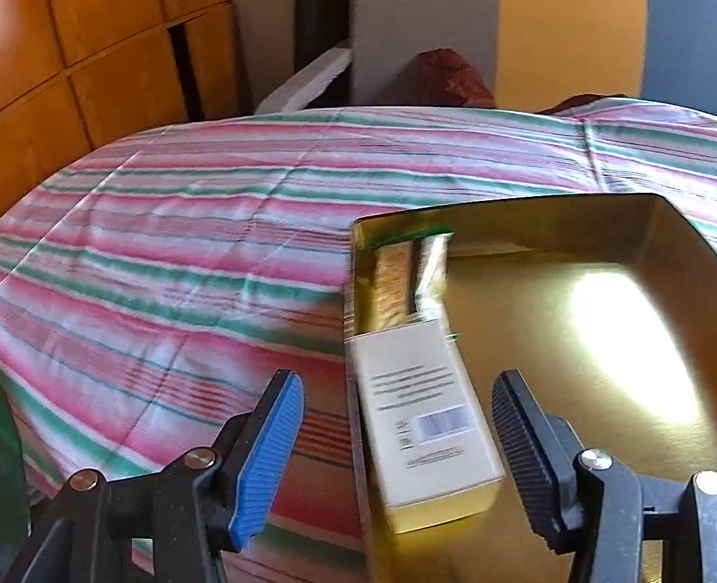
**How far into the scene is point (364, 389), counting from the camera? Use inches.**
7.6 in.

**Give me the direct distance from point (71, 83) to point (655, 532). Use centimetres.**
102.8 cm.

